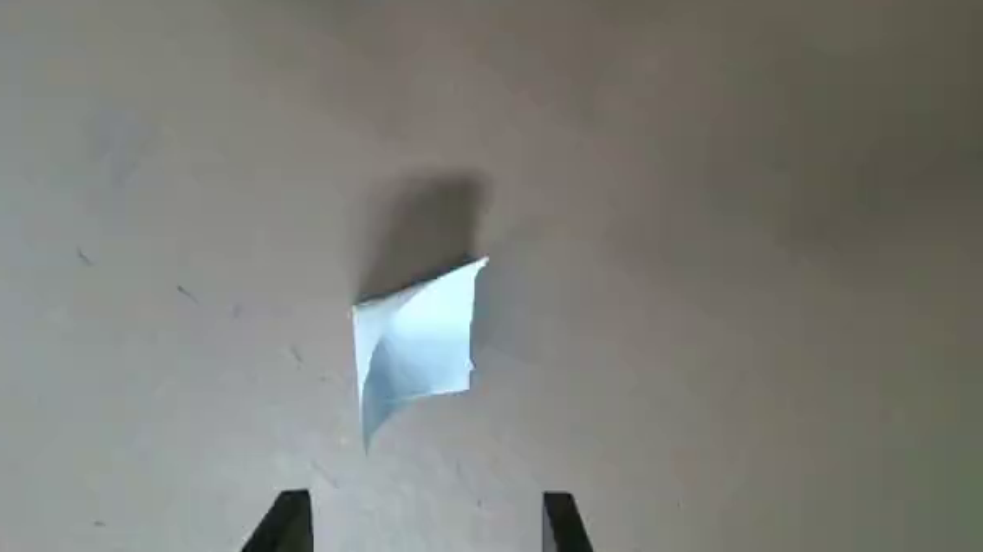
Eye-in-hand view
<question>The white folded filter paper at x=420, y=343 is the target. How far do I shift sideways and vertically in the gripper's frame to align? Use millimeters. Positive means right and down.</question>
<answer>[-9, -27]</answer>
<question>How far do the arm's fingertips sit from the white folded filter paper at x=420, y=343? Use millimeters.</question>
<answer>88</answer>
